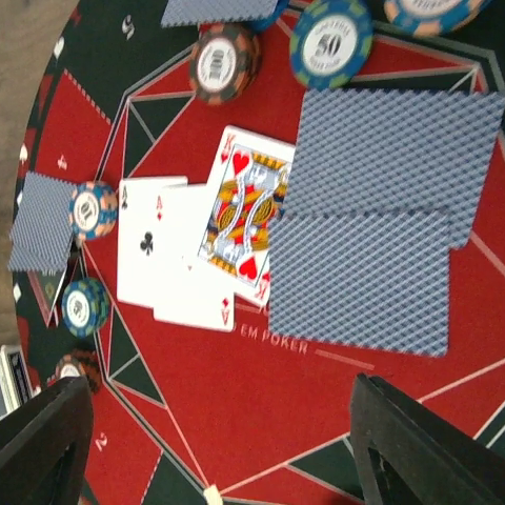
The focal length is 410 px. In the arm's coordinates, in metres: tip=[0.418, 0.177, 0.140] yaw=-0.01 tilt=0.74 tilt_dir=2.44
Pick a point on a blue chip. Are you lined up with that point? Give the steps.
Blue chip: pixel (332, 42)
Where the gripper would land if lowered straight down: (366, 327)
Error right in the image ≈ -0.012 m
Error up in the image ≈ 0.134 m
Image right, in the arm's axes = (cos(yaw), sin(yaw)) = (cos(-0.01), sin(-0.01)) = (1.000, -0.010)
Image up, in the arm's axes = (-sin(yaw), cos(yaw)) = (0.010, 1.000)
Move = error right × image right + error up × image up = -0.012 × (1.000, -0.010) + 0.134 × (0.010, 1.000) = (-0.011, 0.134) m
Goal = tip + move = (0.418, 0.177) + (-0.011, 0.134) = (0.407, 0.311) m
Length of the move = √((-0.011)² + 0.134²) = 0.134 m
Lined up (within 0.02 m)? 0.134 ≥ 0.02, so no
